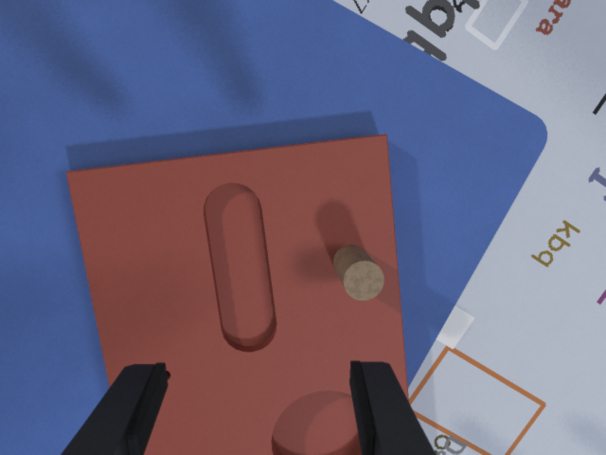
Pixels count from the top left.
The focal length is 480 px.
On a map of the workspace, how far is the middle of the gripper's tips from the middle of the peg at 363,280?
3.5cm.
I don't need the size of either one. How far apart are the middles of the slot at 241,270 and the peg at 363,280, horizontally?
4.3cm.
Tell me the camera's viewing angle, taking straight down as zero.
11°.
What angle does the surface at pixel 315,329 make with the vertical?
90°.
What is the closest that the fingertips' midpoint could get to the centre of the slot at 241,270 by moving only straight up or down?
0.9cm.
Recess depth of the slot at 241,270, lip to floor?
0.6cm.
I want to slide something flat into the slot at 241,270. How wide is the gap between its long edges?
2.2cm.
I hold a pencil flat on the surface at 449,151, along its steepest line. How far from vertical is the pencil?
90°.
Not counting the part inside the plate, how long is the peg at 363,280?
2.7cm.
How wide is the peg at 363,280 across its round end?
1.4cm.
